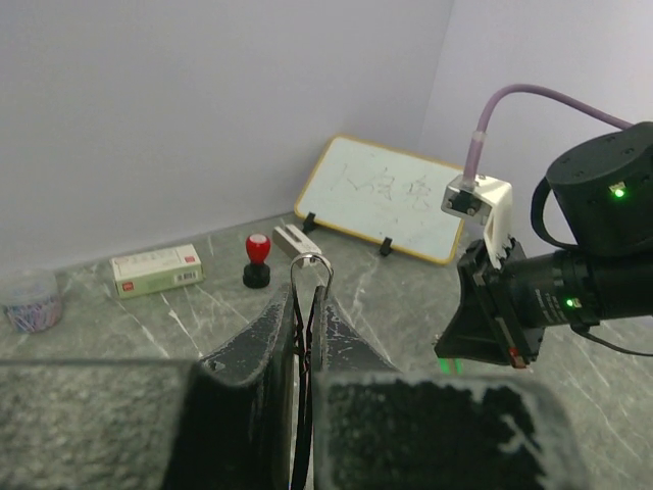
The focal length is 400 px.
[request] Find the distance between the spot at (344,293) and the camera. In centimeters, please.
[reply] 60.5 centimeters
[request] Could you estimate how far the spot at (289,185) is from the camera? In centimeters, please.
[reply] 80.5 centimeters
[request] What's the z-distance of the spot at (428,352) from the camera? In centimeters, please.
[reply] 52.1 centimeters
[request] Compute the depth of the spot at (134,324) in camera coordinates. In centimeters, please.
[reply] 49.8 centimeters
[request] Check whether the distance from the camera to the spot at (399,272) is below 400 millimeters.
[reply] No
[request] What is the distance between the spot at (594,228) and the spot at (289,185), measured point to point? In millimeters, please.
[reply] 617 millimeters
